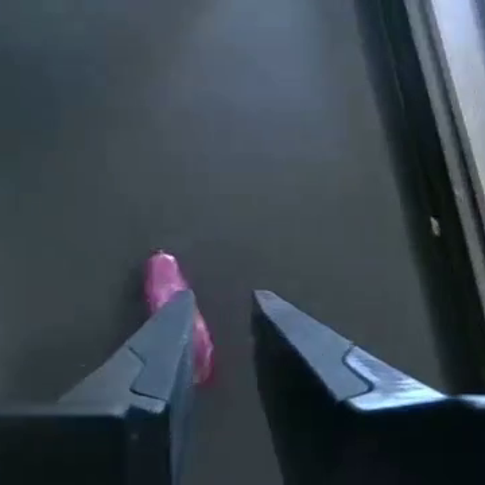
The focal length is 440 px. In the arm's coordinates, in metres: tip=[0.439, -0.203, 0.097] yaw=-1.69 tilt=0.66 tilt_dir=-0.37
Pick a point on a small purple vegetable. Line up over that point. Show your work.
Small purple vegetable: pixel (165, 278)
Going straight down, the gripper lands at: (174, 341)
Error right in the image ≈ -0.006 m
Error up in the image ≈ 0.027 m
Image right, in the arm's axes = (cos(yaw), sin(yaw)) = (cos(-1.69), sin(-1.69)) = (-0.119, -0.993)
Image up, in the arm's axes = (-sin(yaw), cos(yaw)) = (0.993, -0.119)
Move = error right × image right + error up × image up = -0.006 × (-0.119, -0.993) + 0.027 × (0.993, -0.119) = (0.028, 0.003) m
New position = tip + move = (0.439, -0.203) + (0.028, 0.003) = (0.467, -0.200) m
Length of the move = √(0.028² + 0.003²) = 0.028 m
Lined up to begin with (within 0.02 m)? 0.028 ≥ 0.02, so no
